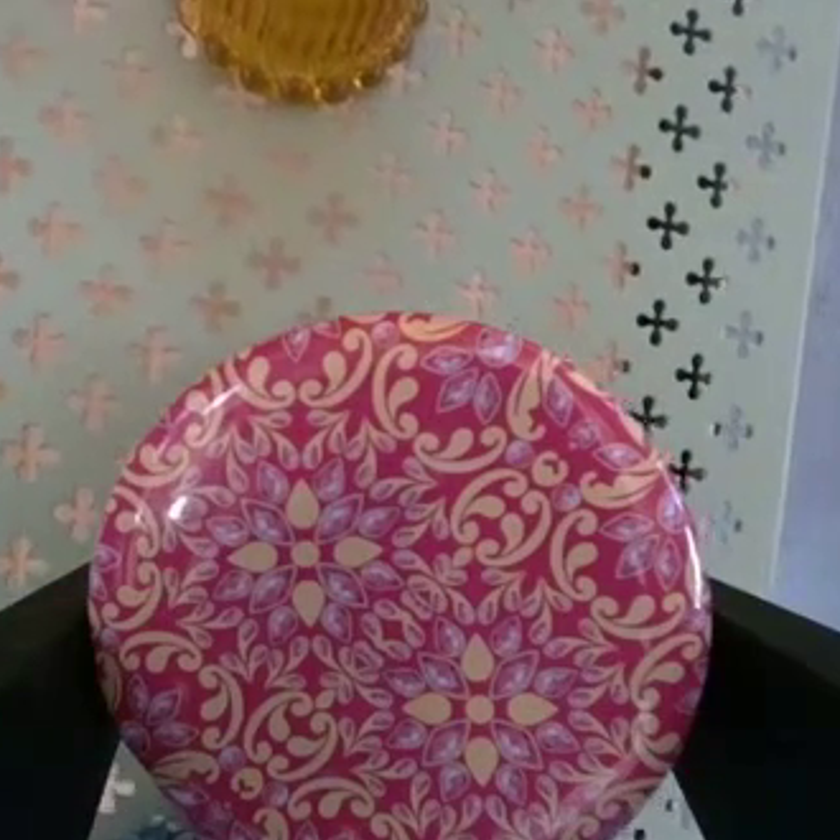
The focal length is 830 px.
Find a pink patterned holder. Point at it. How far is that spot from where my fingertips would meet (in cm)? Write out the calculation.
Where the fingertips would meet: at (394, 591), depth ≈ 10.9 cm
Pink patterned holder: at (400, 602), depth ≈ 7.7 cm
Ahead = object depth - fingertip depth = 7.7 - 10.9 = -3.2 cm
Right of the fingertips ≈ -0.2 cm
Down from the fingertips ≈ -0.4 cm
Straight-line distance = sqrt(ahead^2 + right^2 + down^2) = sqrt((-3.2)^2 + (-0.2)^2 + (-0.4)^2) = 3.2 cm
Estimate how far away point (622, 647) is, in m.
0.076
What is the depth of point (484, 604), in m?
0.077
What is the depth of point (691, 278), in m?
0.139
